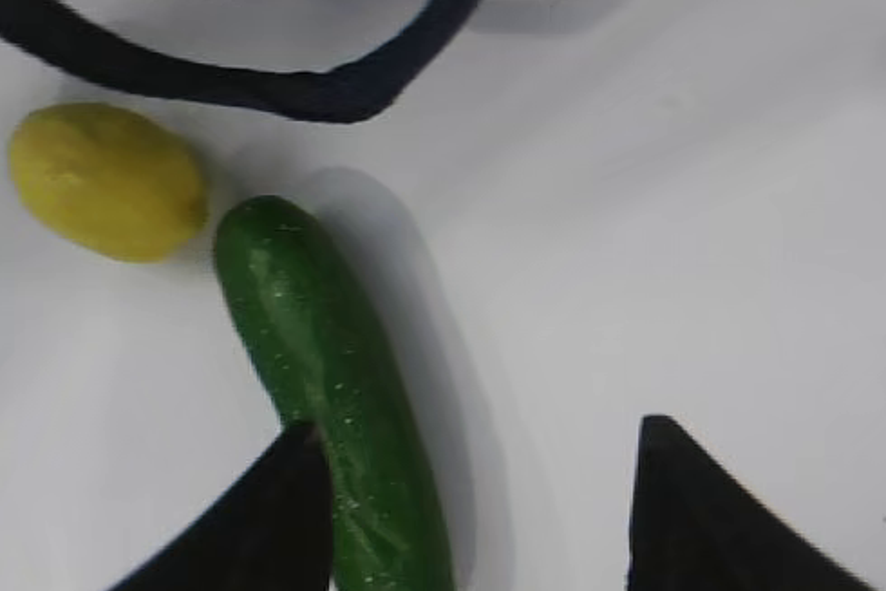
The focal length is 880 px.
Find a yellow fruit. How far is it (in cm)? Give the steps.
Position in the image: (107, 183)
Endpoints: (77, 245), (142, 114)
Span in the image = sqrt((142 - 77)^2 + (245 - 114)^2) = 146 px
Real span: about 5.3 cm
Distance = focal length * real span / span in the image = 880 * 5.3 / 146 = 31.9 cm
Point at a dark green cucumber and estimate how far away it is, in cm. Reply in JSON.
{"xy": [317, 346], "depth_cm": 28.8}
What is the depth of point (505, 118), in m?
0.319
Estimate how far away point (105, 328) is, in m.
0.339
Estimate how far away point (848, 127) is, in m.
0.299
